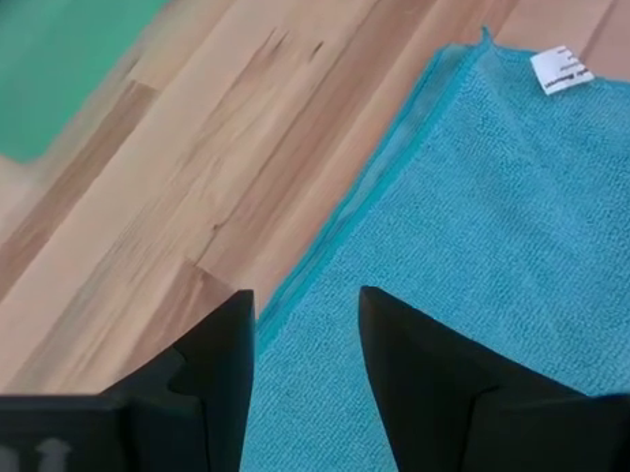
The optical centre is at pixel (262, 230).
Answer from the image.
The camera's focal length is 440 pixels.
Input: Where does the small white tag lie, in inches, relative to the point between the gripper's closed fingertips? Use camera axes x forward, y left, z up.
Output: [4.4, -5.5, 3.9]
